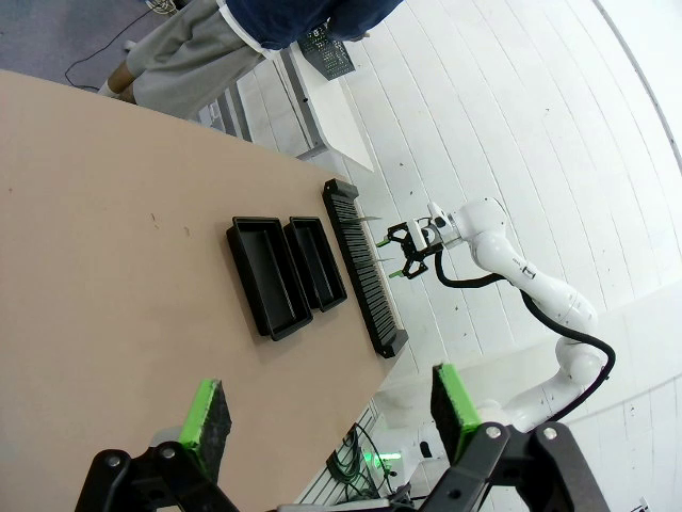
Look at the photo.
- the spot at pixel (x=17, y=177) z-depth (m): 0.27
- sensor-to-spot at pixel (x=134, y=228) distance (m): 0.40
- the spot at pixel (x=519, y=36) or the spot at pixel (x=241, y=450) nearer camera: spot at pixel (x=241, y=450)
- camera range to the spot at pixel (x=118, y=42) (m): 1.55
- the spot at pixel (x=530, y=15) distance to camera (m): 1.76
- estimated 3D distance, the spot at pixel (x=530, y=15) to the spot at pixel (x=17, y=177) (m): 2.49
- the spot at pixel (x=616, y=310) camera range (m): 1.67
